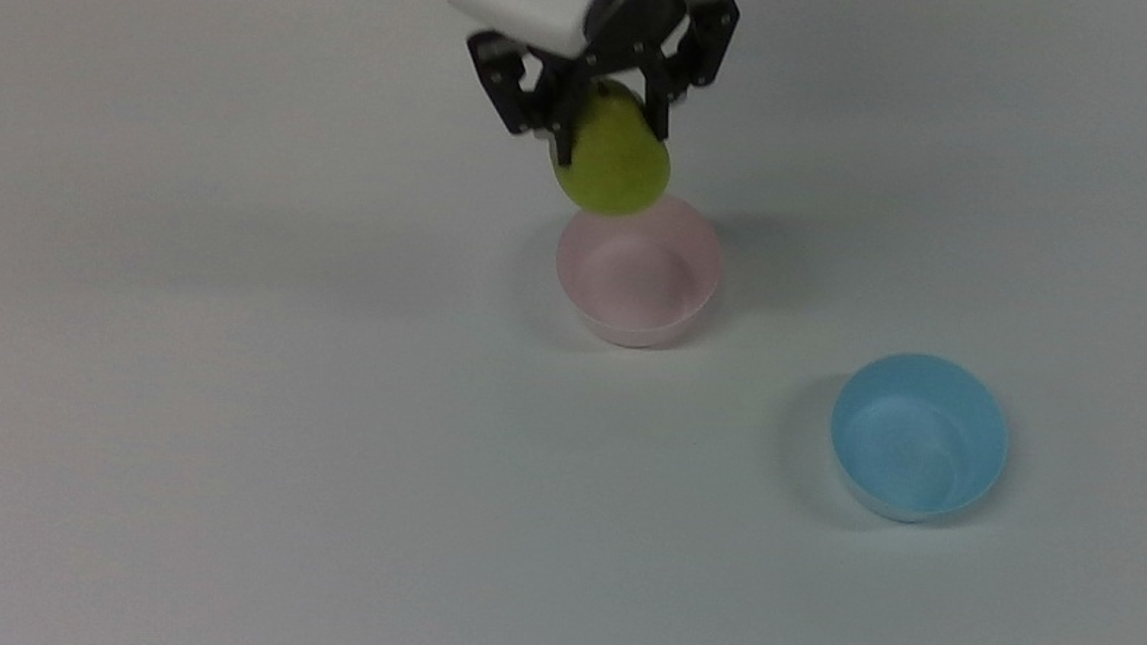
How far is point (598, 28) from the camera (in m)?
0.615
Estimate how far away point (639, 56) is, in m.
0.668
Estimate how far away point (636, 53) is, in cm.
66.5
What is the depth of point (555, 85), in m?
0.688
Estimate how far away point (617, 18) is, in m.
0.610
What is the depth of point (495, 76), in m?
0.654
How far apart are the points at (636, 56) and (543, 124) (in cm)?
7.1
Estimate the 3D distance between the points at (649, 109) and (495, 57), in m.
0.122
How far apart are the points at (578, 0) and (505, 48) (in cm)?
12.5
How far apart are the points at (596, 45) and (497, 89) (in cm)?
6.8
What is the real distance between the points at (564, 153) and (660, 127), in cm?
5.8
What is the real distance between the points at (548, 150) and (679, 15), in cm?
11.9
